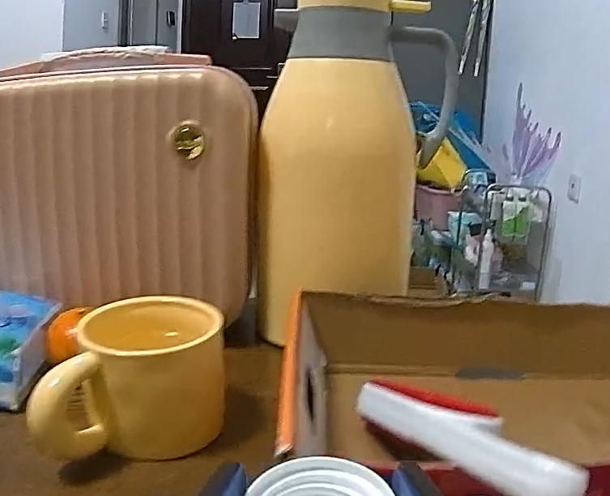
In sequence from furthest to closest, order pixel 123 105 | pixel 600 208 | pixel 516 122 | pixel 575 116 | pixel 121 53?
pixel 516 122
pixel 575 116
pixel 600 208
pixel 121 53
pixel 123 105

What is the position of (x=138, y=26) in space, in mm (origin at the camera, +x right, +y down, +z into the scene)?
(-1144, -1554, 3896)

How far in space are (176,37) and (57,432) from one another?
4637mm

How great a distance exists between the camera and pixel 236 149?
48.5 cm

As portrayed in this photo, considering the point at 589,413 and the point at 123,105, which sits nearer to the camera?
the point at 589,413

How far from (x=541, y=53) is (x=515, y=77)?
32.7 cm

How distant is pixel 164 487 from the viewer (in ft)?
1.097

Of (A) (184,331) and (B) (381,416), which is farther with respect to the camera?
(A) (184,331)

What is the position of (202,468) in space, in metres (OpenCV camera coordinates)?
(-0.065, 0.136, 0.356)

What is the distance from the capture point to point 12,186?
1.570 feet

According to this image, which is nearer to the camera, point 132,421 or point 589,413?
point 132,421

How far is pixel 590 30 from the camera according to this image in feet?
5.652

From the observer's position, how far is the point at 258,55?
4.602 metres

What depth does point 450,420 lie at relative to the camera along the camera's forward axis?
0.891 feet

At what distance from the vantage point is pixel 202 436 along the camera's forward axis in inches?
14.67

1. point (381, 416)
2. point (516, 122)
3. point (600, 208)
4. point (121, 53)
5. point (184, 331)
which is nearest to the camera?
point (381, 416)

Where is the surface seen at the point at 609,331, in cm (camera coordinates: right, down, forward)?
(26.2, 6.6, 47.2)

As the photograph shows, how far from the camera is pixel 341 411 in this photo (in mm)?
425

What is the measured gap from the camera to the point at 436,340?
1.566 ft

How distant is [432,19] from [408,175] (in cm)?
267.5

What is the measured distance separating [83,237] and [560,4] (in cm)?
205.2

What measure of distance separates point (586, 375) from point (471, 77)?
2734mm

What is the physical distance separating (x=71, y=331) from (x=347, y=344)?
0.218 metres
